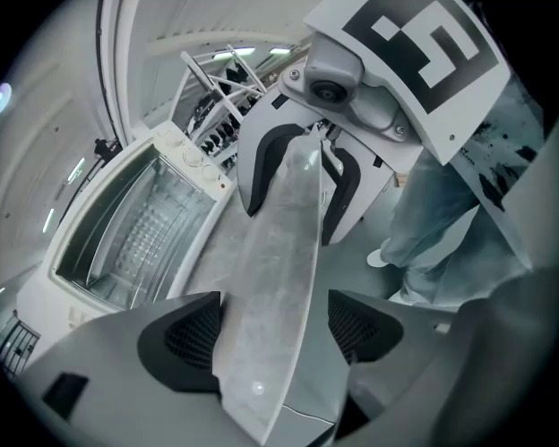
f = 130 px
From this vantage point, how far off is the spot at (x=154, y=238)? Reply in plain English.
Measured from the camera, the spot at (x=154, y=238) is 35.8 centimeters away.

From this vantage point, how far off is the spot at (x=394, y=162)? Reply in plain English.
Measured from the camera, the spot at (x=394, y=162) is 8.4 centimeters away.

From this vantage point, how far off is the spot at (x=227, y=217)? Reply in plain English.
Measured from the camera, the spot at (x=227, y=217) is 32.4 centimeters away.

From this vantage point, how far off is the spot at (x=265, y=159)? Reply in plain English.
Measured from the camera, the spot at (x=265, y=159) is 11.3 centimeters away.

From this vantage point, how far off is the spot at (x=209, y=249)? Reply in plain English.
Measured from the camera, the spot at (x=209, y=249) is 28.5 centimeters away.

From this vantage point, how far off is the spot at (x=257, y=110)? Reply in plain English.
Measured from the camera, the spot at (x=257, y=110) is 9.7 centimeters away.

